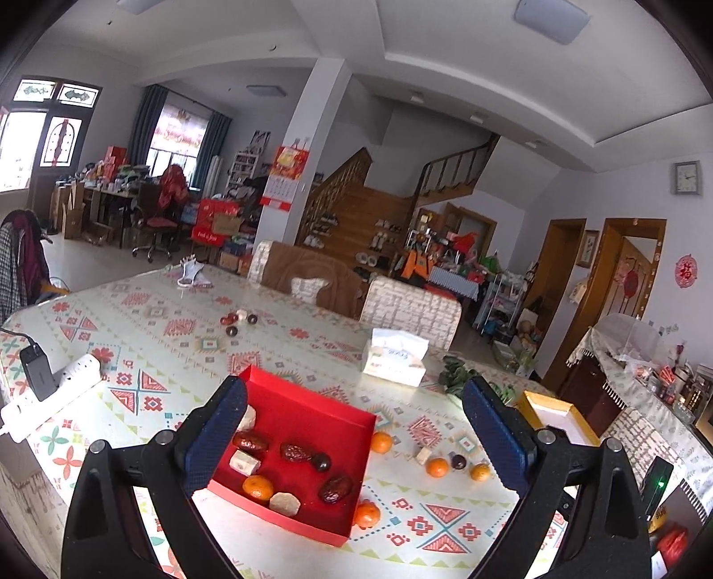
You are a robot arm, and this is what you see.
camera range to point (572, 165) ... 2.68 metres
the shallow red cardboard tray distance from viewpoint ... 0.42 metres
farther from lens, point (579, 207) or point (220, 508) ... point (579, 207)
